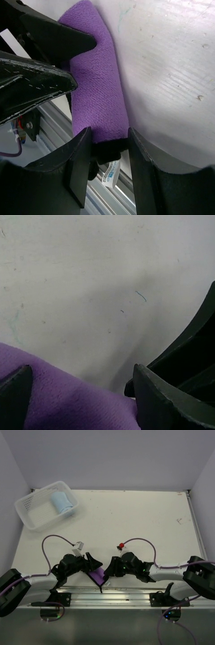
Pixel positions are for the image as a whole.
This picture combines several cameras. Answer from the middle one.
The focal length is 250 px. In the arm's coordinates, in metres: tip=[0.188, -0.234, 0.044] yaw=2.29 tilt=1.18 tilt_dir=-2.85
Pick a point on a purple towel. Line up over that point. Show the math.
Purple towel: at (55, 417)
Going straight down, the gripper lands at: (65, 369)
Offset right in the image ≈ -0.009 m
Offset up in the image ≈ -0.029 m
Image right, in the arm's axes = (cos(yaw), sin(yaw)) = (cos(2.29), sin(2.29)) = (-0.659, 0.752)
Image up, in the arm's axes = (-sin(yaw), cos(yaw)) = (-0.752, -0.659)
Move = offset right * image right + offset up * image up = -0.009 * (-0.659, 0.752) + (-0.029) * (-0.752, -0.659) = (0.028, 0.012) m
Goal = tip + move = (0.188, -0.234) + (0.028, 0.012) = (0.216, -0.222) m
Length of the move = sqrt(0.028^2 + 0.012^2) = 0.030 m
Lined up before the move (within 0.02 m)? 0.030 >= 0.02, so no
